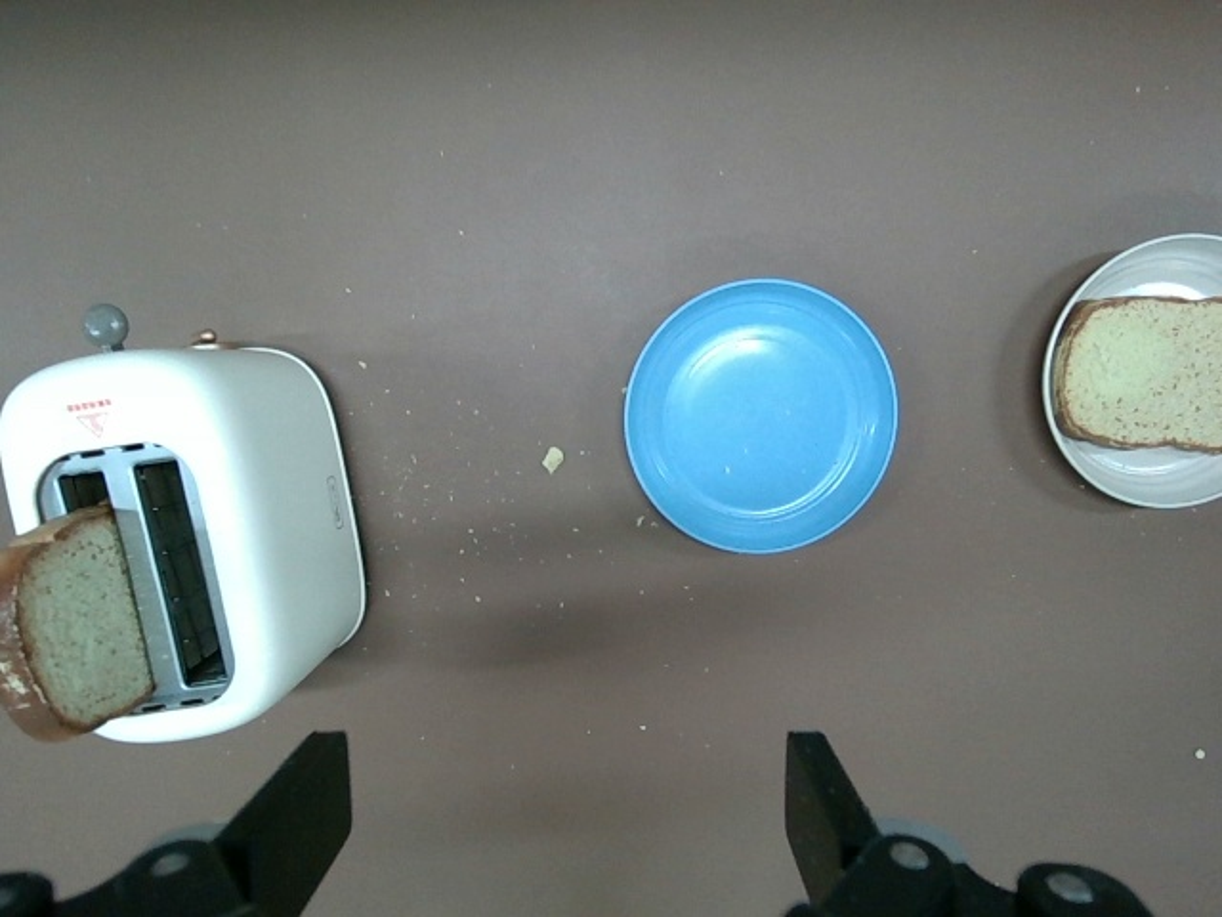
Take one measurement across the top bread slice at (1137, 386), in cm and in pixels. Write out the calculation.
Real span ≈ 11.0 cm
Opposite edges: (1137, 297), (1137, 447)
Span in pixels = 447 - 297 = 150 px
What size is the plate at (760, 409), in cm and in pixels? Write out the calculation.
Real span ≈ 19.9 cm
Opposite edges: (760, 279), (760, 553)
Span in pixels = 553 - 279 = 274 px
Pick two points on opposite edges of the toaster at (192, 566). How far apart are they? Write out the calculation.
Real span ≈ 21.4 cm
Opposite edges: (149, 350), (225, 728)
Span in pixels = √((225 - 149)² + (728 - 350)²) = 386 px
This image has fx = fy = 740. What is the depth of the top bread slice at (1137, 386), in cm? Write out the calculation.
Depth = focal length · real span / span in pixels = 740 · 11.0 / 150 = 54.3 cm
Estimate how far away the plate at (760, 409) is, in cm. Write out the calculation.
Depth = focal length · real span / span in pixels = 740 · 19.9 / 274 = 53.7 cm
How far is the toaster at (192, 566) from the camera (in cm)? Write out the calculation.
Depth = focal length · real span / span in pixels = 740 · 21.4 / 386 = 41.0 cm
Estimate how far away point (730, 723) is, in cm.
58.9
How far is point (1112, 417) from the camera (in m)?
0.54
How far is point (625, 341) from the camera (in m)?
0.55
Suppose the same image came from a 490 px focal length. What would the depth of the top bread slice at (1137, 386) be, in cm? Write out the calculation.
Depth = focal length · real span / span in pixels = 490 · 11.0 / 150 = 35.9 cm
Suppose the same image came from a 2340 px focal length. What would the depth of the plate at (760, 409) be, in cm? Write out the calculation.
Depth = focal length · real span / span in pixels = 2340 · 19.9 / 274 = 169.9 cm
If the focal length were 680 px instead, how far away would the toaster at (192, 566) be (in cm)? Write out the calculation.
Depth = focal length · real span / span in pixels = 680 · 21.4 / 386 = 37.7 cm
